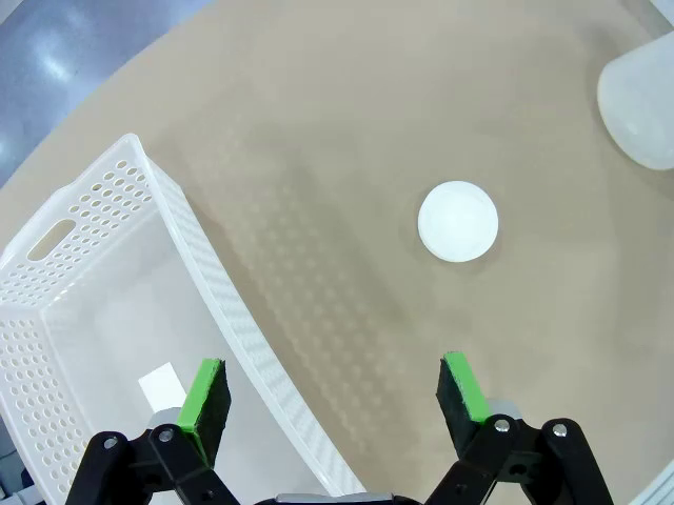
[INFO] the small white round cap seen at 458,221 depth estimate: 24.2 centimetres.
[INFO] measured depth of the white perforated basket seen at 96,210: 23.1 centimetres.
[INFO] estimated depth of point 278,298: 25.7 centimetres.
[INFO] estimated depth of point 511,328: 23.8 centimetres.
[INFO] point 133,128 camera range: 28.9 centimetres.
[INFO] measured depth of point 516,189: 24.9 centimetres.
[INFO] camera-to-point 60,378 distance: 26.0 centimetres.
